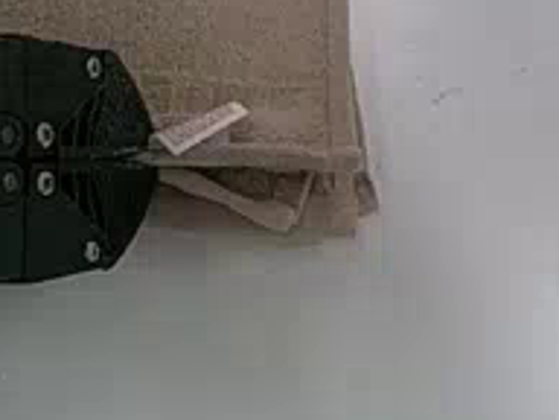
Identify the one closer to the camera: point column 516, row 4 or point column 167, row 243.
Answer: Point column 167, row 243
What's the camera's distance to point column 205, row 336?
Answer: 0.213 meters
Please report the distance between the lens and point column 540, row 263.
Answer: 0.248 meters
